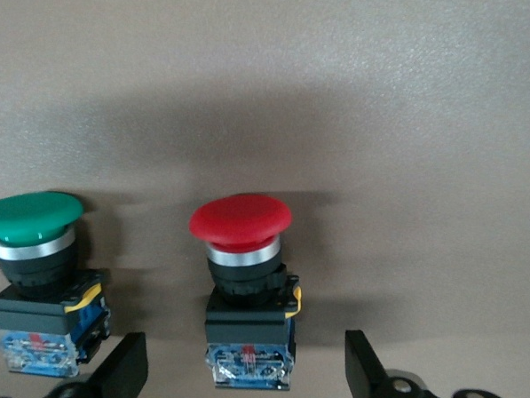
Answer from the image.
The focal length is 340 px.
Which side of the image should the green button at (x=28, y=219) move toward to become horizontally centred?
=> right
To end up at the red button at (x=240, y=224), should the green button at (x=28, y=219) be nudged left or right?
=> right
